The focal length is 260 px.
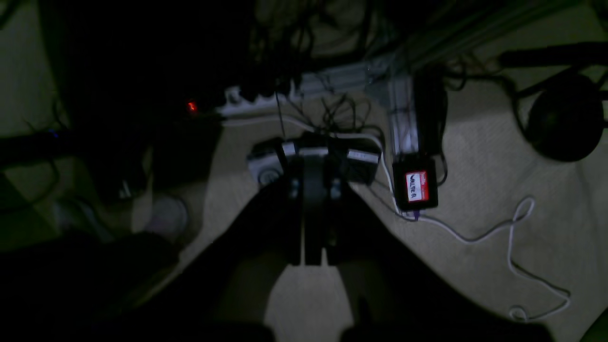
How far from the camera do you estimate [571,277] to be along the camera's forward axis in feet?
1.248

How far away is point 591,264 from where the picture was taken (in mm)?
374

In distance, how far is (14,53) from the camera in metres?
0.302

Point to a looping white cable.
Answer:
[510,237]

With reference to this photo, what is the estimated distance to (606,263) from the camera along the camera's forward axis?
372mm

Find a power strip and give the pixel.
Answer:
[256,97]

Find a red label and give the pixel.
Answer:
(415, 185)
